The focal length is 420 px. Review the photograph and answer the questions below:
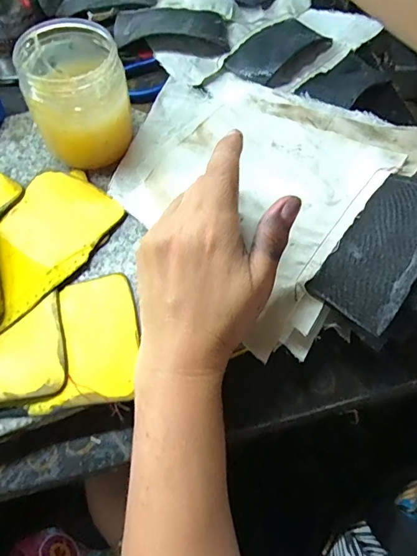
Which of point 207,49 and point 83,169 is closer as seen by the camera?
point 83,169

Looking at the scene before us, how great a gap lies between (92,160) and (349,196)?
20.3 centimetres

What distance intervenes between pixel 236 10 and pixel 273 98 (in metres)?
0.166

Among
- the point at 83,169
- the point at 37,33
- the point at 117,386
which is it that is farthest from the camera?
the point at 83,169

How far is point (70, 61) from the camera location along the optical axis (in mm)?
332

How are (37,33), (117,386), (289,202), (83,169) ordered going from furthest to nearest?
(83,169)
(37,33)
(117,386)
(289,202)

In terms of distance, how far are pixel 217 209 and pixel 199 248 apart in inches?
0.97

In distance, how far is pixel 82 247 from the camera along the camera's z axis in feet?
1.013

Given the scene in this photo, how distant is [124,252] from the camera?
315 mm

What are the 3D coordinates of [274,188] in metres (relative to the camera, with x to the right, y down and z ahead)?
(0.051, -0.069, 0.321)

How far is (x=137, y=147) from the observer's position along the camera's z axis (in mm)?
350

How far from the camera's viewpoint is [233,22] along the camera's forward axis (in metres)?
0.458

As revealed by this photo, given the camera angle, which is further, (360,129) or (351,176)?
(360,129)

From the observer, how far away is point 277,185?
1.056ft

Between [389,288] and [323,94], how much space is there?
0.221m

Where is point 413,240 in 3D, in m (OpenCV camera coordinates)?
(0.131, -0.024, 0.267)

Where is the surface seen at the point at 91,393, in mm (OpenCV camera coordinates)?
(-74, 74, 264)

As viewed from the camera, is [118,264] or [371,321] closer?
[371,321]

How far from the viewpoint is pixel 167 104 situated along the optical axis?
1.228 ft

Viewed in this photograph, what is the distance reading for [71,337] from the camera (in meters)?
0.282

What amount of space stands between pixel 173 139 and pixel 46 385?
21.8cm

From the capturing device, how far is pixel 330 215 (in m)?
0.300

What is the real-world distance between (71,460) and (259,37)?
1.409ft
